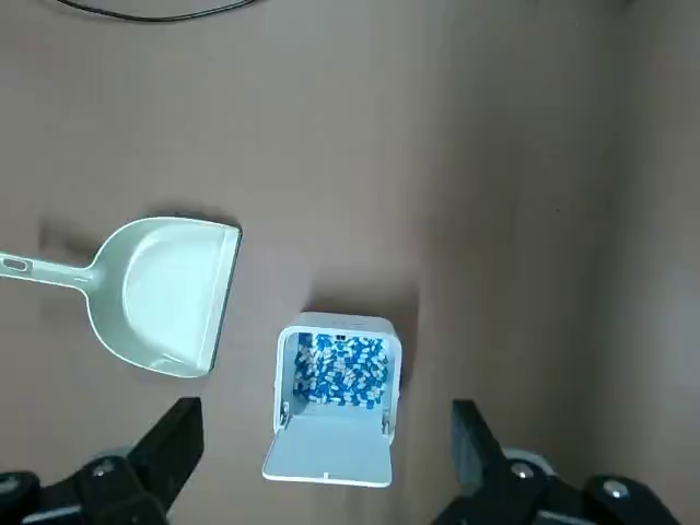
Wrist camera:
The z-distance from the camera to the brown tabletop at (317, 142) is 24 in.
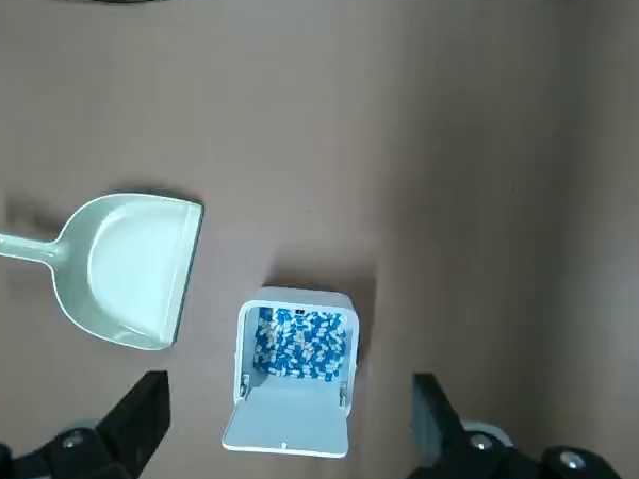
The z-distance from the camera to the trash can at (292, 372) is 25 in.
